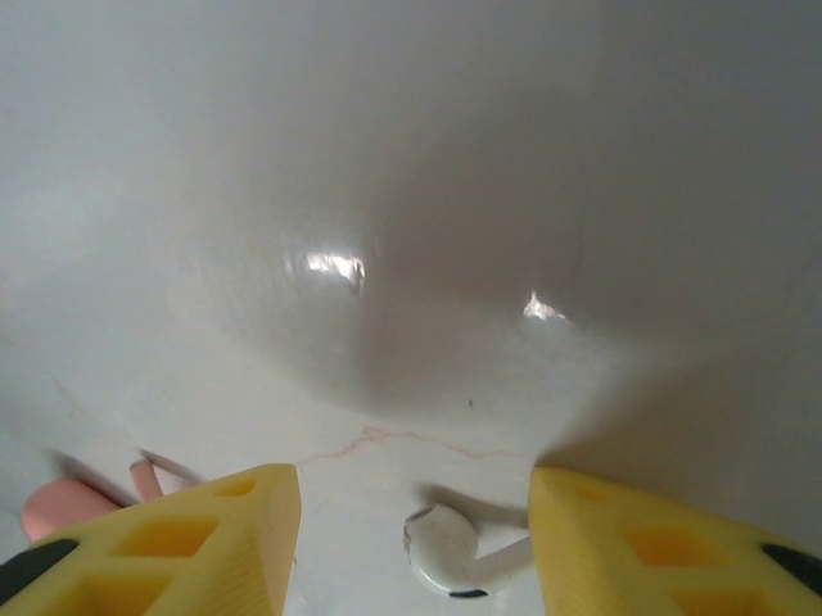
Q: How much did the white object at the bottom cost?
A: Can't tell from the photo.
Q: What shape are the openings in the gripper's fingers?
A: Roughly four-sided
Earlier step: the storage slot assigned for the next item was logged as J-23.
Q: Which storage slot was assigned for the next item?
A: J-23
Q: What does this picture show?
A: Two yellow gripper fingers reach over a shiny, pale surface with a white earbud-like object and a pink object partly in view near the bottom.
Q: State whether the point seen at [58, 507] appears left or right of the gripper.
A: left
